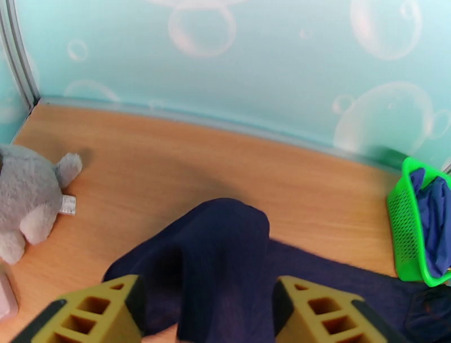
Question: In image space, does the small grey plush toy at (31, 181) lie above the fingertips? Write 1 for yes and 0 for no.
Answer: 1.

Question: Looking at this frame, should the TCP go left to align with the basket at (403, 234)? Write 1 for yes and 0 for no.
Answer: 0

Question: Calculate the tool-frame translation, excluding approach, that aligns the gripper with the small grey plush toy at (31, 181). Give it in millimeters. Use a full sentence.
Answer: Aligning the claw with the small grey plush toy at (31, 181) in the tool frame takes 217 mm left and 24 mm down.

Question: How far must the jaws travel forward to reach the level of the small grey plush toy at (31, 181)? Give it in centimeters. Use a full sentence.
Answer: Ignoring sideways offset, the small grey plush toy at (31, 181) is ahead of the fingertips along the gripper's pointing direction by 13.3 cm.

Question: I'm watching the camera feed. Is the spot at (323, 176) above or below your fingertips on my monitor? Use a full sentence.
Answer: The spot at (323, 176) appears above the fingertips in the photo.

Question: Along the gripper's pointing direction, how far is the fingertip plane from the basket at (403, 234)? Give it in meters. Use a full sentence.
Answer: Projected onto the approach axis, the distance from the fingertips to the basket at (403, 234) comes to 0.162 m.

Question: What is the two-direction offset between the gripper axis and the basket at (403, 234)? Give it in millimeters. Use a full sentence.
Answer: To center the basket at (403, 234) on the tool axis, the gripper moves 354 mm right and 159 mm down.

